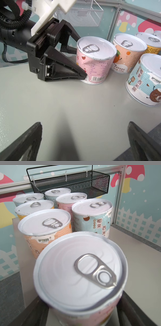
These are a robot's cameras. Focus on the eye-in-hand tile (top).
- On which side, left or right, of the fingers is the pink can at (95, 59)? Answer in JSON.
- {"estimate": "right"}
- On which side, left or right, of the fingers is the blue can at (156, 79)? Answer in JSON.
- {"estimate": "right"}
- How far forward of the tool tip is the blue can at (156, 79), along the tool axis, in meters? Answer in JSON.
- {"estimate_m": 0.059}
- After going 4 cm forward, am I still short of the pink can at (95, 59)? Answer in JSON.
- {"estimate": true}
